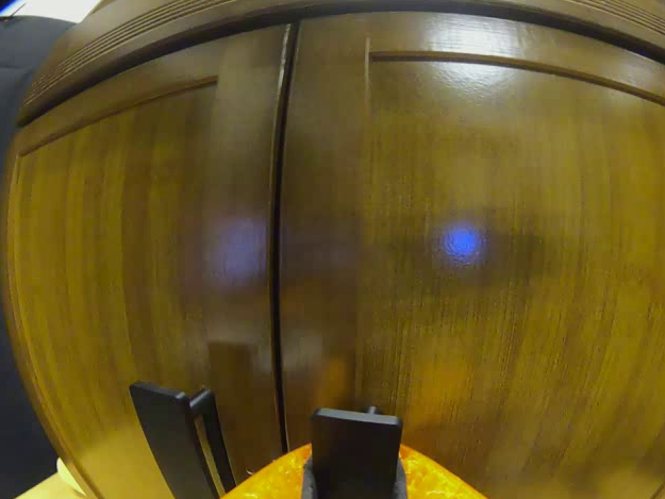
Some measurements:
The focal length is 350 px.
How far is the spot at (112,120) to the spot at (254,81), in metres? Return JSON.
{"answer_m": 0.095}
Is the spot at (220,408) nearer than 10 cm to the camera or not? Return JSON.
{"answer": false}
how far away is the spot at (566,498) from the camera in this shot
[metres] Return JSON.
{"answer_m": 0.098}
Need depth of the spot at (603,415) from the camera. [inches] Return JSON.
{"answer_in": 3.8}
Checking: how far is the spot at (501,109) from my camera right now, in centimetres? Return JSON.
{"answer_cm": 10.6}
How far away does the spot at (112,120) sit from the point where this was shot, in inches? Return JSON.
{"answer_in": 6.0}
